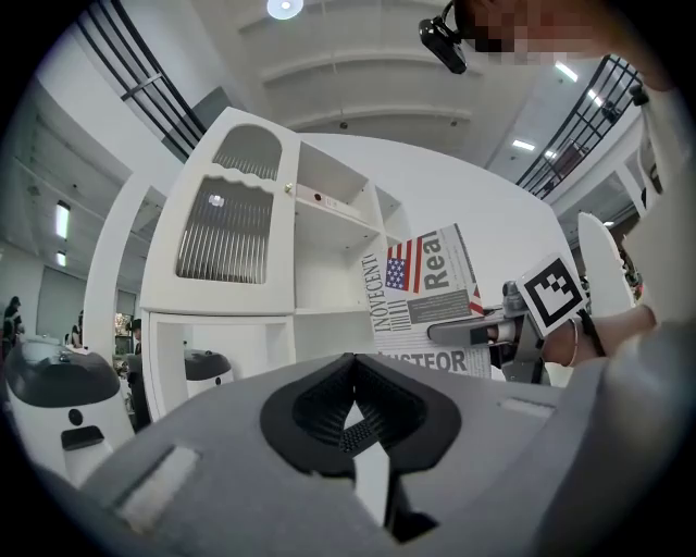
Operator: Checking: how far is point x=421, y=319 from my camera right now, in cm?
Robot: 22.7 centimetres
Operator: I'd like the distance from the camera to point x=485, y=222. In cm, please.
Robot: 92.4 centimetres
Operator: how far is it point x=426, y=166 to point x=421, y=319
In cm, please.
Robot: 154.3 centimetres
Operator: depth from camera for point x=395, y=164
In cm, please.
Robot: 123.1 centimetres
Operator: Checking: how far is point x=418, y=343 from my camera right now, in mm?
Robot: 229 millimetres
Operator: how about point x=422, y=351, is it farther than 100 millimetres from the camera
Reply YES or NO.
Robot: YES
